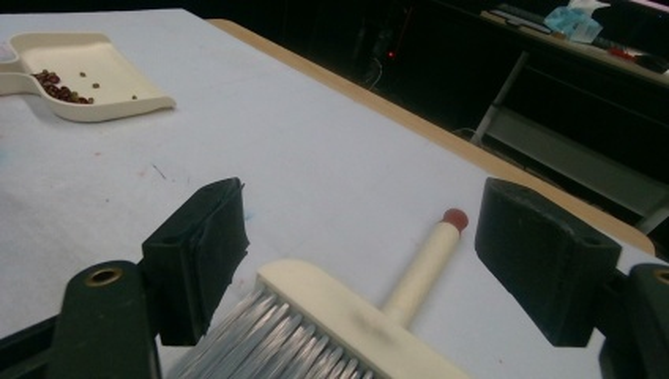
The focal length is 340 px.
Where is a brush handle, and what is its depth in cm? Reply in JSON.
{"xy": [422, 273], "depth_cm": 23.7}
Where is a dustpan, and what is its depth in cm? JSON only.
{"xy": [79, 56], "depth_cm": 40.3}
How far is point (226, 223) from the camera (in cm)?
8.5
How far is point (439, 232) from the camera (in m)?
0.27
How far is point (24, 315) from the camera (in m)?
0.18
